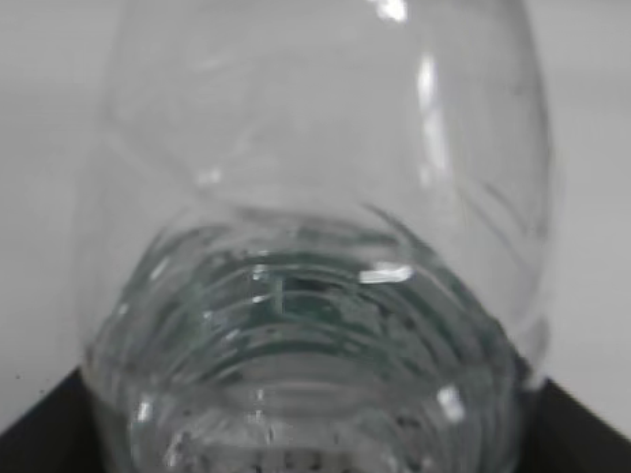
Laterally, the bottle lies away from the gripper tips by 0.8 centimeters right.
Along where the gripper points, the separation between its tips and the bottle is 15.5 centimeters.
